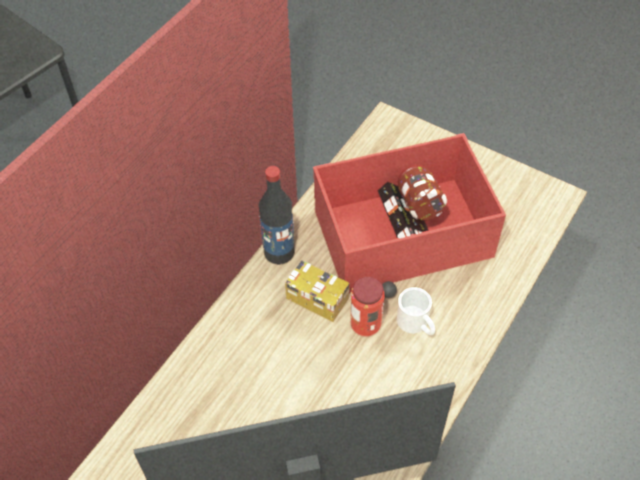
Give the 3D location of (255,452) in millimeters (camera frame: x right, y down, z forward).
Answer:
(-108, 355, 1426)

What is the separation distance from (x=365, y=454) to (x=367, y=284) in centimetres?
42.3

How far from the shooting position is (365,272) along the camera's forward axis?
1957 millimetres

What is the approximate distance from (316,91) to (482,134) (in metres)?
0.70

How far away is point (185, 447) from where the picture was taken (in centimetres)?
134.9

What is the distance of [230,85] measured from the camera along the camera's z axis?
2253 millimetres

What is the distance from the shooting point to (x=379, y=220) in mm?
2134

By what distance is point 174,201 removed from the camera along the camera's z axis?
2.27 meters

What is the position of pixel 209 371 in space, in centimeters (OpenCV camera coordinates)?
(-24.5, 29.2, 189.6)

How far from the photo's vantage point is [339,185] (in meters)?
2.09

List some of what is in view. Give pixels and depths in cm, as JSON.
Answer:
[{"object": "bottle", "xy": [276, 221], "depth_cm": 192.2}, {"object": "mug", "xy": [415, 311], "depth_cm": 197.7}]

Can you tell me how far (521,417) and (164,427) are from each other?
1.29 metres

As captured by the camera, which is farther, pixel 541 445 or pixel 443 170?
pixel 541 445

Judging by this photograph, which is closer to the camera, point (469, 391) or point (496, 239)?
point (469, 391)

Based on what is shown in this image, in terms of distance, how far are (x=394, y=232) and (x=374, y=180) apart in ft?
0.45

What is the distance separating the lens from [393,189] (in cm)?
208.9

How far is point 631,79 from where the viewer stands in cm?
354.6

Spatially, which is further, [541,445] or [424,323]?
[541,445]
